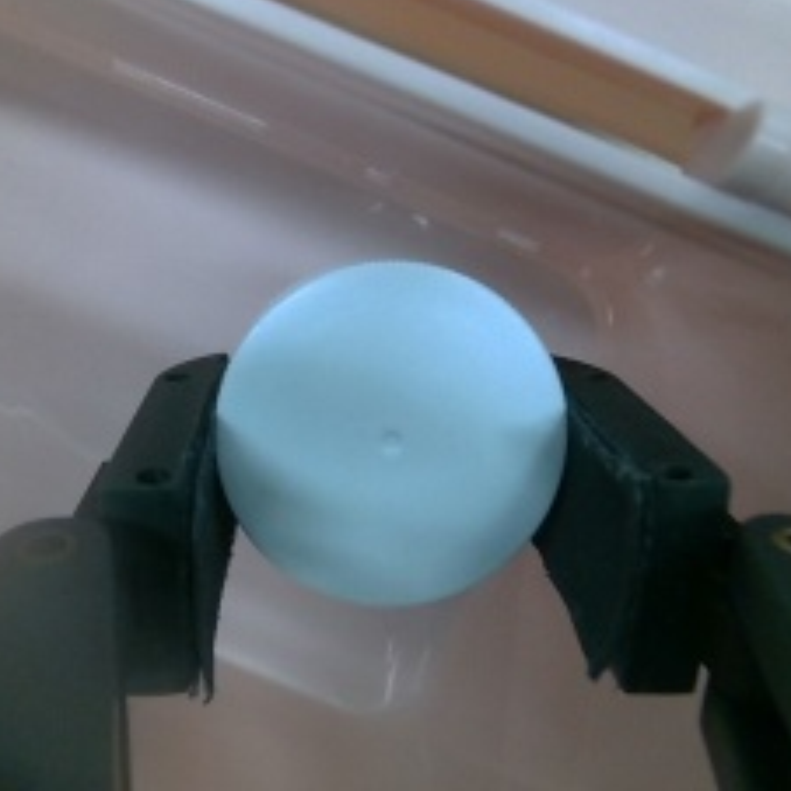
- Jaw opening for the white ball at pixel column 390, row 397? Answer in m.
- Best guess: 0.040 meters.
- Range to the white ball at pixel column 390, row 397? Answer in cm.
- Somewhere near 8.7 centimeters.
